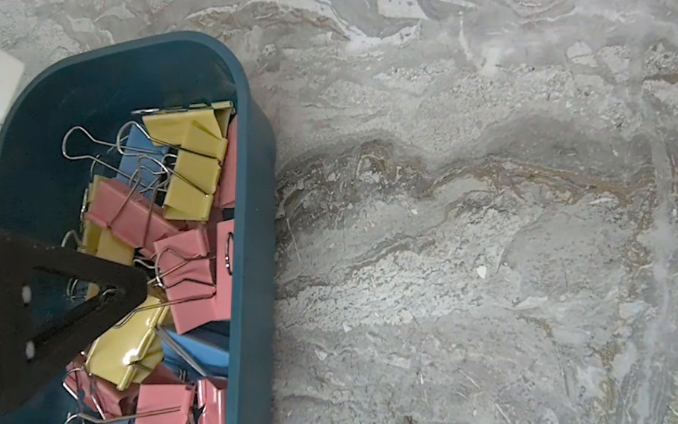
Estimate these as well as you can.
the spot at (125, 348) depth from viewpoint (m)	0.28
the spot at (586, 240) depth from viewpoint (m)	0.25
the spot at (11, 66) depth from viewpoint (m)	0.21
